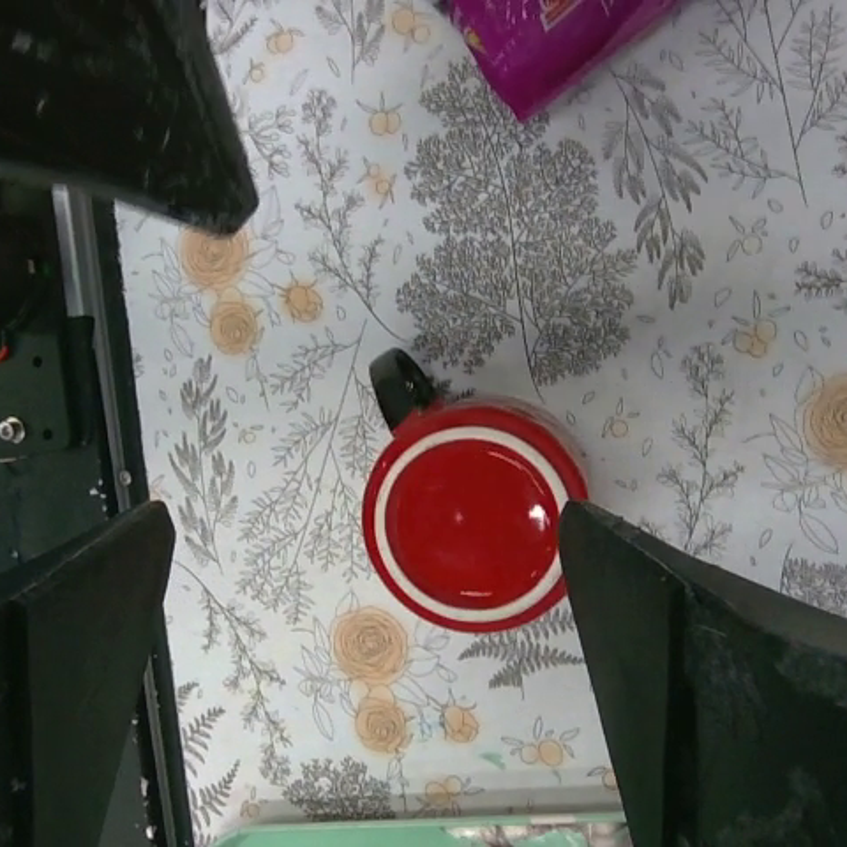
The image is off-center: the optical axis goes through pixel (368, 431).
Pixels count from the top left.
What is the 3D position of the black handle relative to the camera, given as x, y, z in centimeters with axes x right, y down, z forward?
=> (1.4, -1.7, 28.0)
In centimeters, what are the coordinates of the mug in a camera-aligned frame (x right, y down, z forward) whose origin is the gripper's fingertip point?
=> (3.7, 0.0, 9.3)
